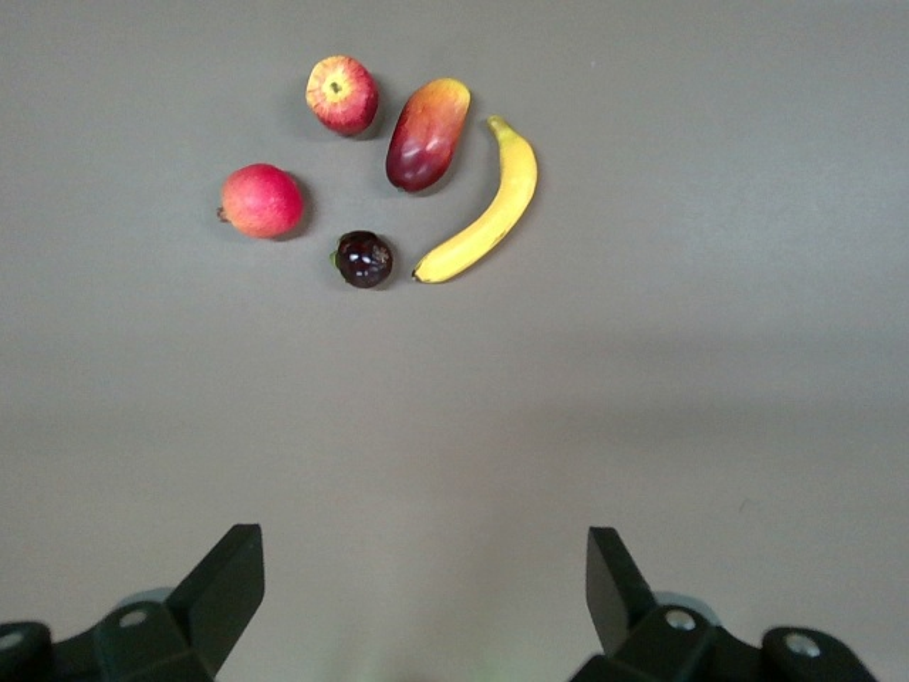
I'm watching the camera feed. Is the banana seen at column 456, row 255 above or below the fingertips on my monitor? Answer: above
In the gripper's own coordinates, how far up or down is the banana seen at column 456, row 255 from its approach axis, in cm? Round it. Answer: up by 12 cm
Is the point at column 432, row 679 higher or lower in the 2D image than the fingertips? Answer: lower
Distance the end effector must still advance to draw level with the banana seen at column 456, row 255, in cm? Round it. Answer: 43 cm
